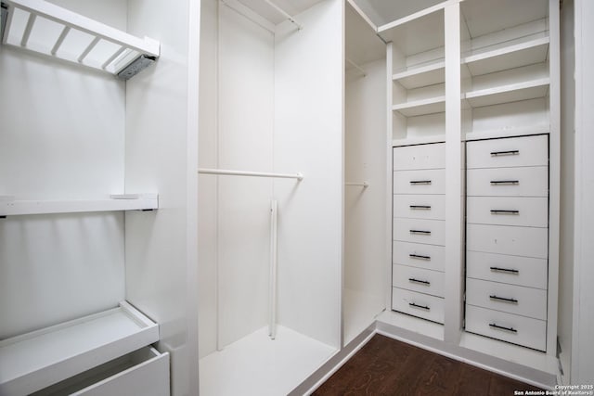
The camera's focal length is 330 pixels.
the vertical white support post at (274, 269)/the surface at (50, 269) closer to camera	surface at (50, 269)
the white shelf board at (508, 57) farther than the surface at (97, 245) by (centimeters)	54
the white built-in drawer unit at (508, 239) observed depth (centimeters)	200
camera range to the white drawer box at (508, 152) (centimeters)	199
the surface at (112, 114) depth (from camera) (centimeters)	154
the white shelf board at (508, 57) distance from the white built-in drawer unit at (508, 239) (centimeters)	113
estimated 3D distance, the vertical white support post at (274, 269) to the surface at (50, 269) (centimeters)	114
